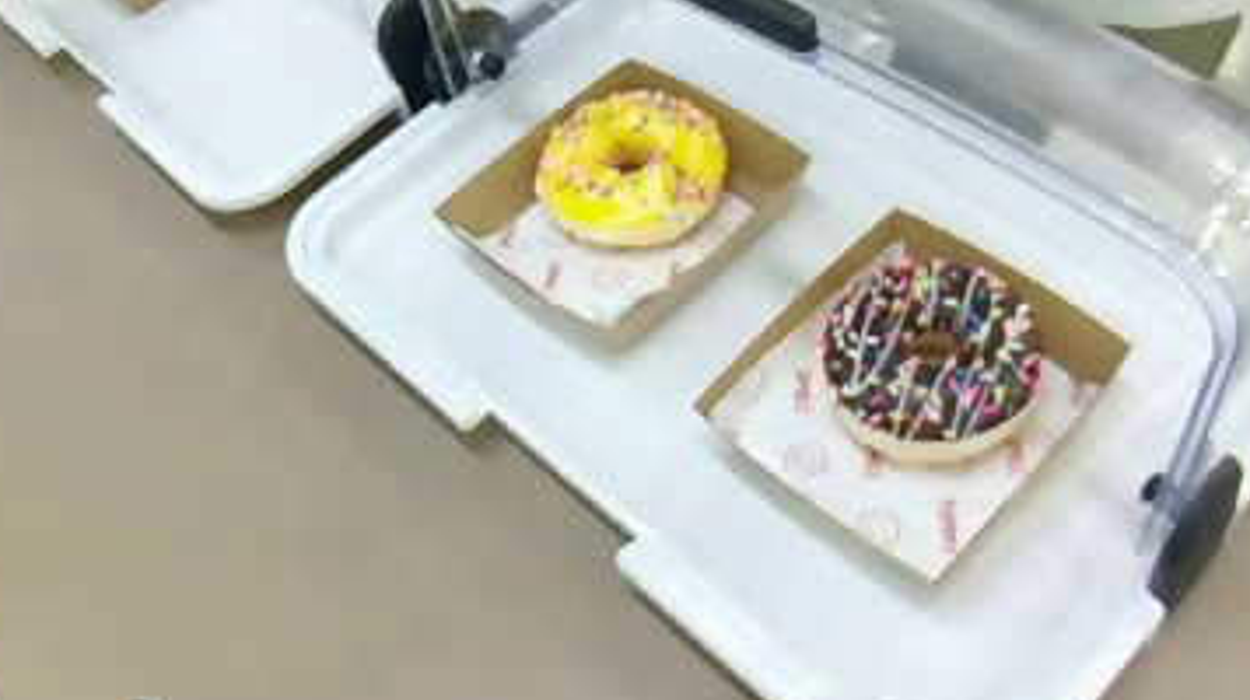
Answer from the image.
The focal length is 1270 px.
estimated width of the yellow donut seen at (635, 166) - 3.6 inches
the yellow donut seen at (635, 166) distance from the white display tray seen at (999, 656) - 11.8 inches
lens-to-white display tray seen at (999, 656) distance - 17.6 inches
